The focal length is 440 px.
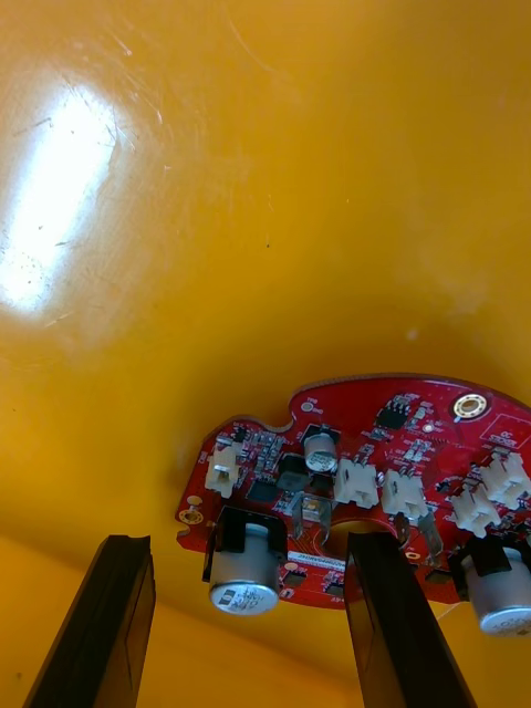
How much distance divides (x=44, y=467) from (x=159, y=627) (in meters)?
0.06

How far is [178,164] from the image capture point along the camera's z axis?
79mm

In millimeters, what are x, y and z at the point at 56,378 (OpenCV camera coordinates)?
(-45, 8, 99)

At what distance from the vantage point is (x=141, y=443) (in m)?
0.11

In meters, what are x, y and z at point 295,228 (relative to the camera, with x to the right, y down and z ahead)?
(0.008, -0.022, 0.084)

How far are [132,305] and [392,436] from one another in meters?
0.06

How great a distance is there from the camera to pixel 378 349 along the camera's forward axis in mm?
95

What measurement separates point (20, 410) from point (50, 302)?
30mm

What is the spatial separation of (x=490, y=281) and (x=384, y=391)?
0.03 meters

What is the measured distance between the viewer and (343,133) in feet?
0.25

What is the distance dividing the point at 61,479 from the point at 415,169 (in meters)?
0.11

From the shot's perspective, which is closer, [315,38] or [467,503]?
[315,38]

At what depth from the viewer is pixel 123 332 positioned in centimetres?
9.3

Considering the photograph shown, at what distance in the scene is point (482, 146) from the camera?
0.08m

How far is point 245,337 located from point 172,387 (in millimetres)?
21

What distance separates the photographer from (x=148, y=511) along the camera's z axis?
0.12 m

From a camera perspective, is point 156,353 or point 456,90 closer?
point 456,90

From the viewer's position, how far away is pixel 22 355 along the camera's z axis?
0.314 feet

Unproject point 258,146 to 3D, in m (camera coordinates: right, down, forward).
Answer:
(0.001, -0.035, 0.077)

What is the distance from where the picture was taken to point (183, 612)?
13.4cm

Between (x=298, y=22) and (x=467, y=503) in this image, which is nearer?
(x=298, y=22)
